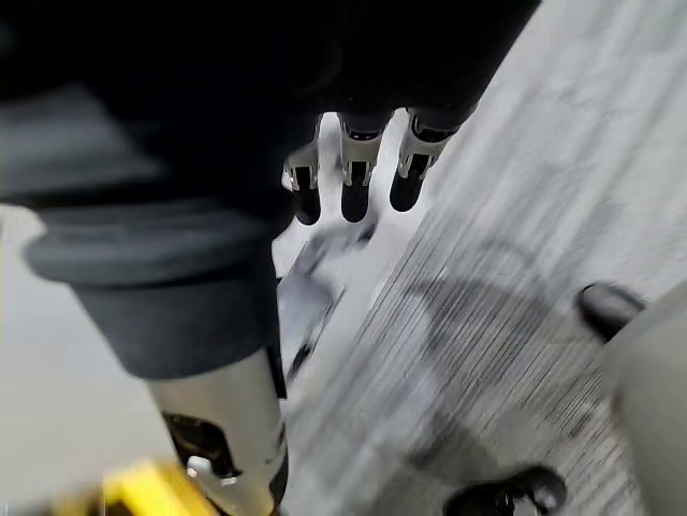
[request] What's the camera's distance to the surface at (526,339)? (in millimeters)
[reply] Around 506mm
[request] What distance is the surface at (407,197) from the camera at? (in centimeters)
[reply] Around 16.0cm
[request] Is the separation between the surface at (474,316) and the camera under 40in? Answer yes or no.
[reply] Yes
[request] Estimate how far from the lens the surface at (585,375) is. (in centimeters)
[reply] Around 47.1cm
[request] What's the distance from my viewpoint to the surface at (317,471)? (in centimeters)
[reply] Around 64.4cm
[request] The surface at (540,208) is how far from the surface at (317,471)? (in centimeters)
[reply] Around 63.3cm
